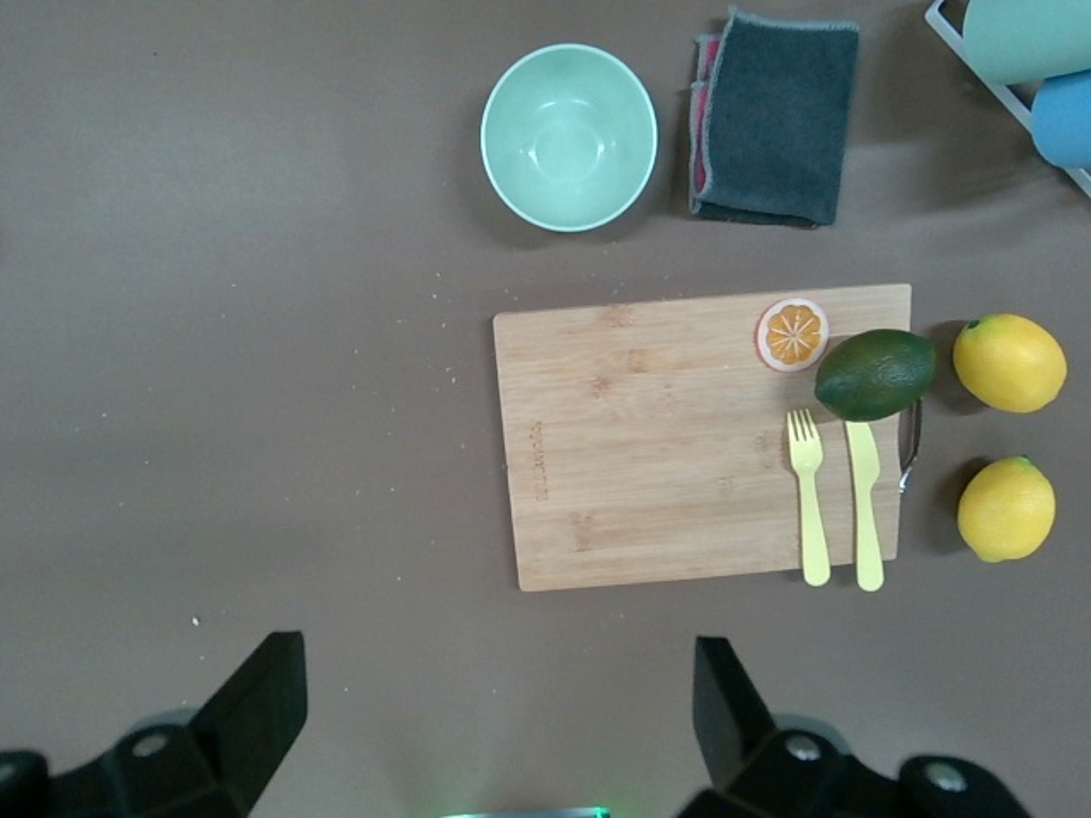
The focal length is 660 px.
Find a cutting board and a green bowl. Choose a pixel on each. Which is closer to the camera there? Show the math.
Cutting board: pixel (645, 442), depth ≈ 54.2 cm
Green bowl: pixel (570, 137), depth ≈ 48.4 cm
Depths: 48.4 < 54.2
Closer: green bowl
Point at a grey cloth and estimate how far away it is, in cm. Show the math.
Position in the image: (771, 132)
Edges: (696, 111), (845, 128)
Size in the image = √((845 − 696)² + (128 − 111)²) = 150 px
Real size ≈ 11.3 cm
Depth = focal length × real size ÷ size in the image = 660 × 11.3 ÷ 150 = 49.7 cm
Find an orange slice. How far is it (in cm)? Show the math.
Position in the image: (793, 328)
Edges: (757, 334), (829, 334)
Size in the image = 829 − 757 = 72 px
Real size ≈ 5.7 cm
Depth = focal length × real size ÷ size in the image = 660 × 5.7 ÷ 72 = 52.2 cm
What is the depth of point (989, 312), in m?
0.53
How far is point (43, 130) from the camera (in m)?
0.49
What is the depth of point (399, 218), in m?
0.51
